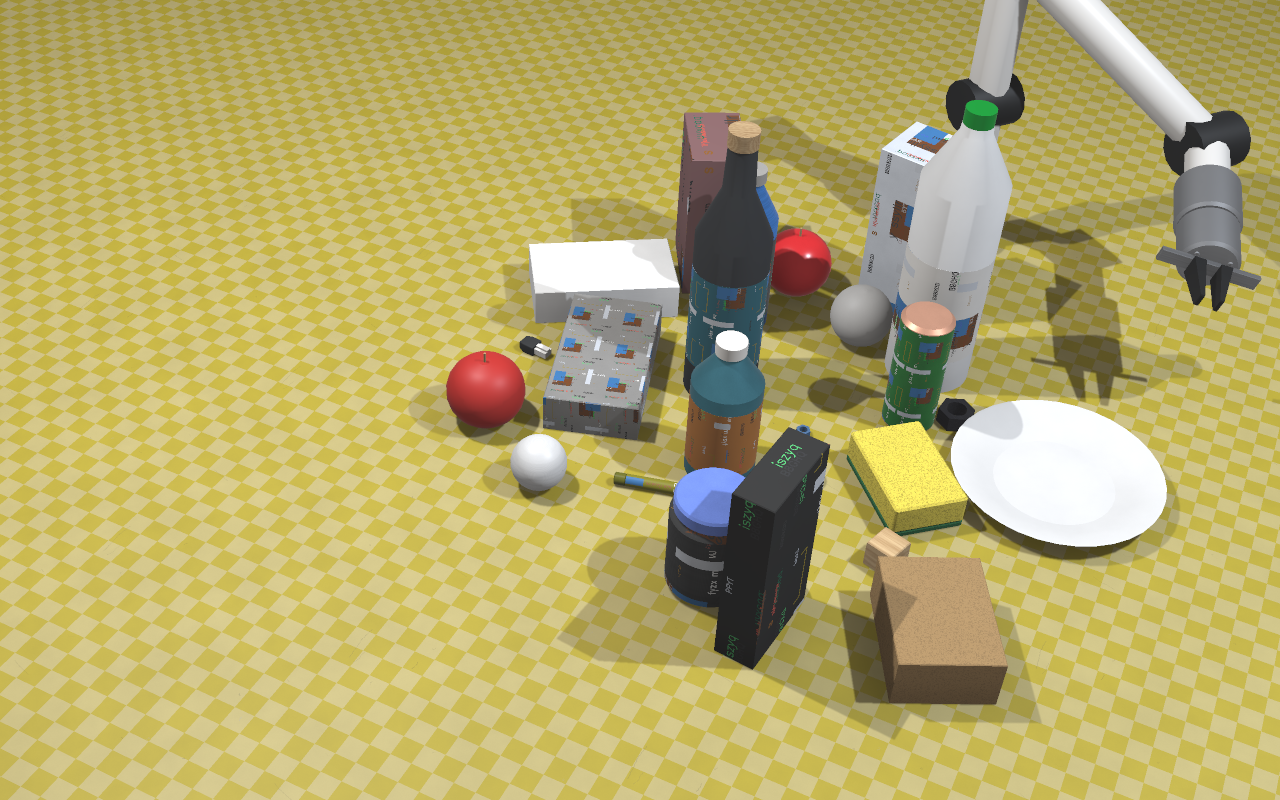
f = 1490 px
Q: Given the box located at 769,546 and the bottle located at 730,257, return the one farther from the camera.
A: The bottle
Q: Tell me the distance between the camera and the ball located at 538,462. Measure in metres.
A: Roughly 1.38 m
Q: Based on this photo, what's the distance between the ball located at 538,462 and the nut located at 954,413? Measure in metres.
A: Roughly 0.44 m
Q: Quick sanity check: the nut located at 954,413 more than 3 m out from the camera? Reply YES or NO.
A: NO
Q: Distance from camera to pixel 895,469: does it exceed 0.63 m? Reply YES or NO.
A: YES
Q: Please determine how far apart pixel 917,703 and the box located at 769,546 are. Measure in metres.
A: Roughly 0.21 m
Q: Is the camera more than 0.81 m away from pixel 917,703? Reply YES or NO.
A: YES
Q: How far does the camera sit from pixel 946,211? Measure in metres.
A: Roughly 1.41 m
